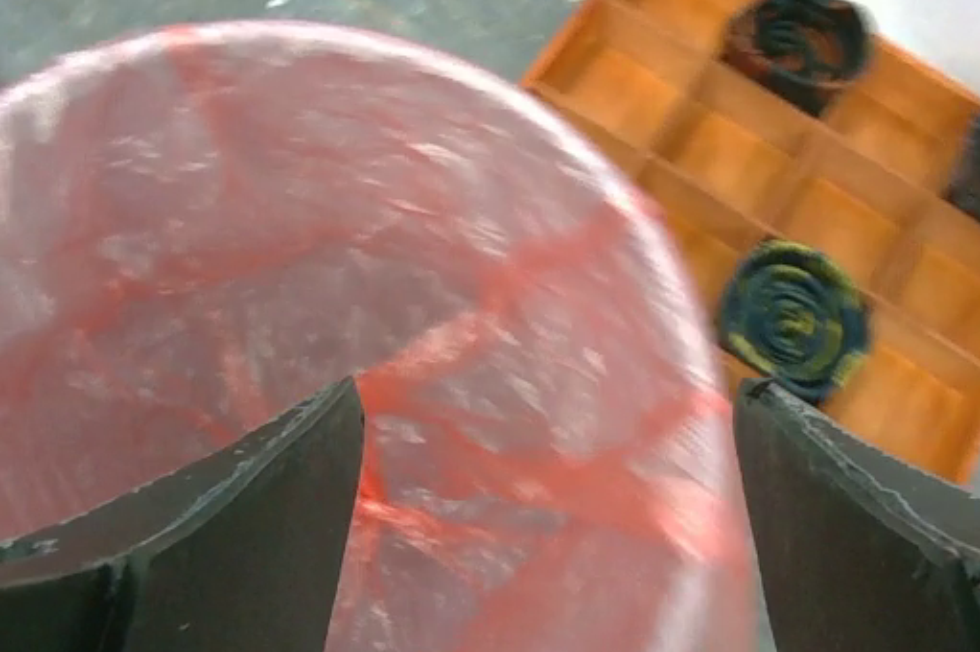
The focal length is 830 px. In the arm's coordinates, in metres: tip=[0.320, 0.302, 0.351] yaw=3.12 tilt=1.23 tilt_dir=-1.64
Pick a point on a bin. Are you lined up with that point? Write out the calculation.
Bin: at (252, 209)
Where the gripper would land, going straight down: (471, 535)
Gap right in the image ≈ -0.091 m
Gap up in the image ≈ 0.099 m
Image right, in the arm's axes = (cos(yaw), sin(yaw)) = (cos(3.12), sin(3.12)) = (-1.000, 0.022)
Image up, in the arm's axes = (-sin(yaw), cos(yaw)) = (-0.022, -1.000)
Move = gap right × image right + gap up × image up = -0.091 × (-1.000, 0.022) + 0.099 × (-0.022, -1.000) = (0.089, -0.101) m
Target = tip + move = (0.320, 0.302) + (0.089, -0.101) = (0.409, 0.201) m
Length of the move = √(0.089² + (-0.101)²) = 0.135 m
Lined up (within 0.02 m)? 0.135 ≥ 0.02, so no
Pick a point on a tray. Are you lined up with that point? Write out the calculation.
Tray: at (754, 171)
Where the gripper would land, going straight down: (471, 535)
Gap right in the image ≈ 0.181 m
Gap up in the image ≈ 0.236 m
Image right, in the arm's axes = (cos(yaw), sin(yaw)) = (cos(3.12), sin(3.12)) = (-1.000, 0.022)
Image up, in the arm's axes = (-sin(yaw), cos(yaw)) = (-0.022, -1.000)
Move = gap right × image right + gap up × image up = 0.181 × (-1.000, 0.022) + 0.236 × (-0.022, -1.000) = (-0.186, -0.232) m
Target = tip + move = (0.320, 0.302) + (-0.186, -0.232) = (0.134, 0.070) m
Length of the move = √((-0.186)² + (-0.232)²) = 0.297 m
Lined up (within 0.02 m)? 0.297 ≥ 0.02, so no
